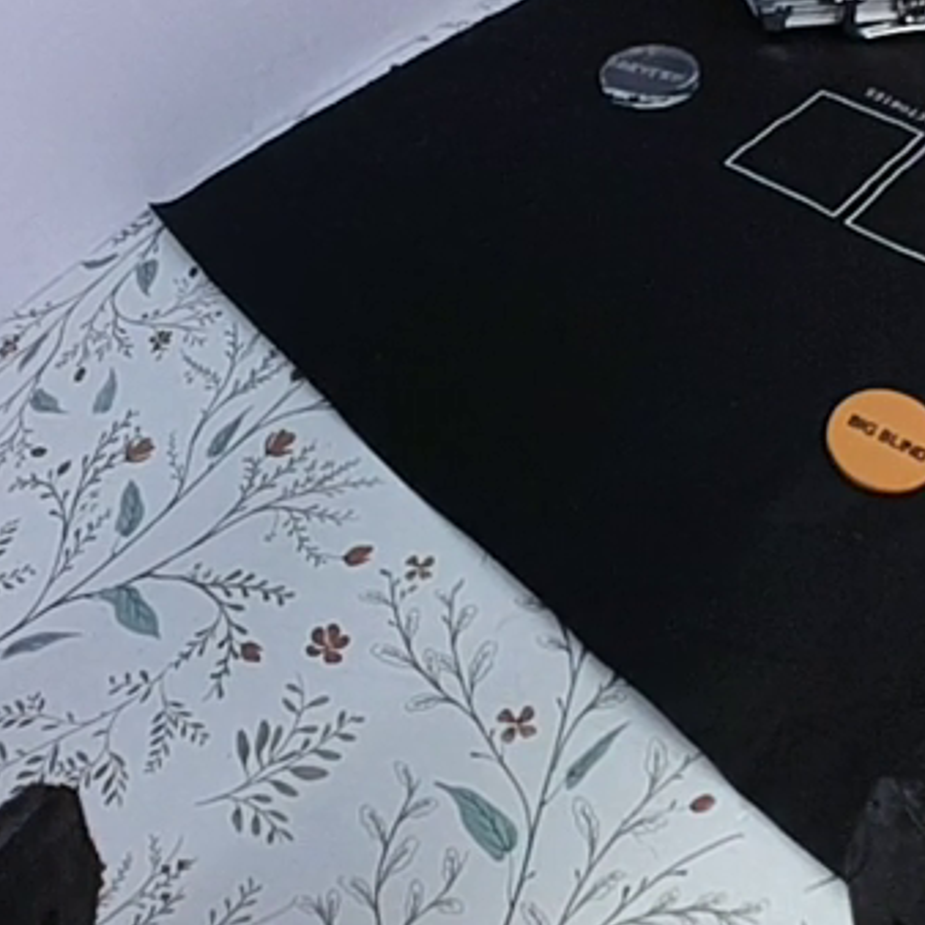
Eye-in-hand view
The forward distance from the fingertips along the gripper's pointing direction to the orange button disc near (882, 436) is 23.8 cm.
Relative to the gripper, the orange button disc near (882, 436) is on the right.
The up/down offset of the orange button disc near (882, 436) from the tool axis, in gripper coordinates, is 8.1 cm down.
